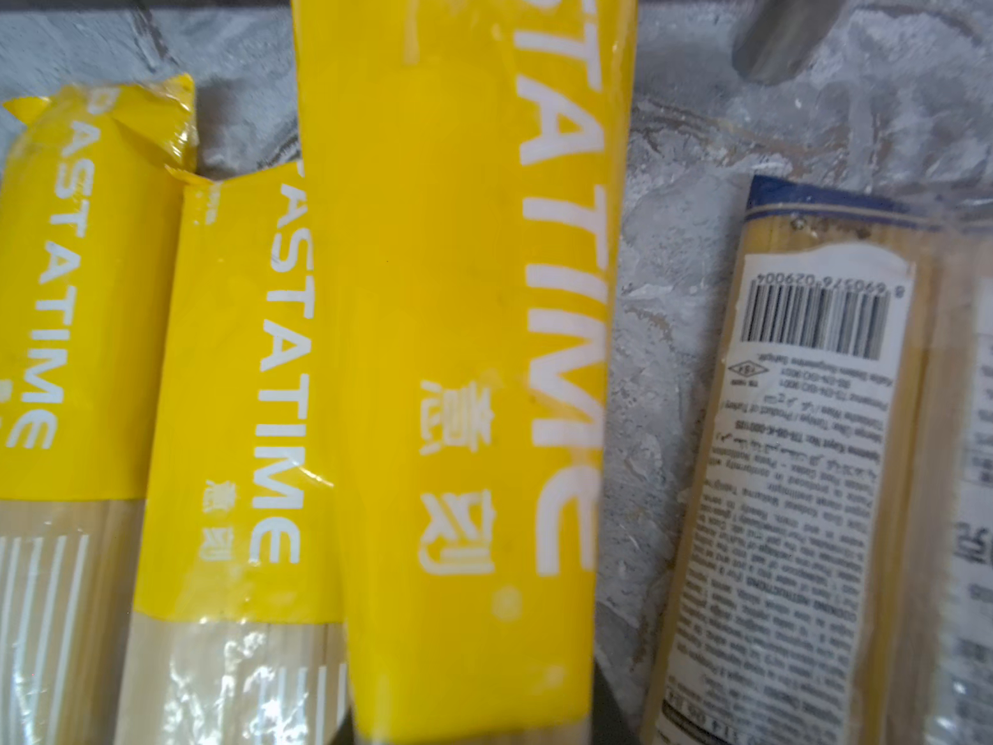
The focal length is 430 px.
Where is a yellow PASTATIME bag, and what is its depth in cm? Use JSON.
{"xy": [57, 392], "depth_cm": 14.5}
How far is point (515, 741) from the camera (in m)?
0.055
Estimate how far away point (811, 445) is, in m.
0.110
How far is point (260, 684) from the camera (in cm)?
12.0
